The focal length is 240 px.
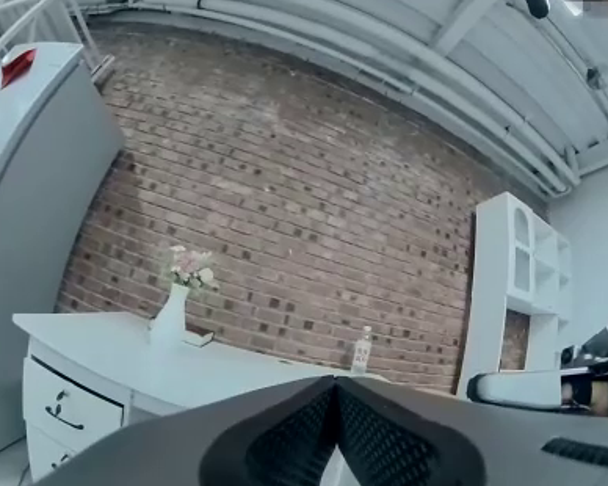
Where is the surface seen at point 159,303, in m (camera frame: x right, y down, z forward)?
(-0.647, 0.260, 0.968)

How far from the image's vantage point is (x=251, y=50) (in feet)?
4.551

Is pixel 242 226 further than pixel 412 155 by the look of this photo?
No

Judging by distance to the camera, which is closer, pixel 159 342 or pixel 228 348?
pixel 159 342

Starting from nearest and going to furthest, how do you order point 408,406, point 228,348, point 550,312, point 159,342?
point 408,406 < point 159,342 < point 228,348 < point 550,312

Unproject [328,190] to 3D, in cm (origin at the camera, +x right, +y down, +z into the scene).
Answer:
(12.7, -28.3, 124.5)

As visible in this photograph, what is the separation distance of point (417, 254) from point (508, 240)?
0.554 m

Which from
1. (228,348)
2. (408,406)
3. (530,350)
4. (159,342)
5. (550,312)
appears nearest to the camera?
(408,406)

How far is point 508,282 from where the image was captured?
38.64 inches

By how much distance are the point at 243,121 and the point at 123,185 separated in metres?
0.712

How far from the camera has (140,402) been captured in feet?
1.363

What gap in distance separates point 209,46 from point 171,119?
69.4 cm

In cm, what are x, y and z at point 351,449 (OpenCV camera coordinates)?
(1.7, 8.4, 7.6)

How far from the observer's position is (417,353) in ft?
3.714

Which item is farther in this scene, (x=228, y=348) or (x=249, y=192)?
(x=249, y=192)

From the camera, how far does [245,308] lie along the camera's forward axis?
1036mm

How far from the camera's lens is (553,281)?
3.693ft

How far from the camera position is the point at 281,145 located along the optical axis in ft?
4.120

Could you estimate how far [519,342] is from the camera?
1.279 meters

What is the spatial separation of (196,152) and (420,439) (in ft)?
4.448

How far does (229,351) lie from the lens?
2.875 ft

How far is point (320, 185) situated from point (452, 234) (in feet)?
3.022

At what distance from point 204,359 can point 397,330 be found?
0.935m
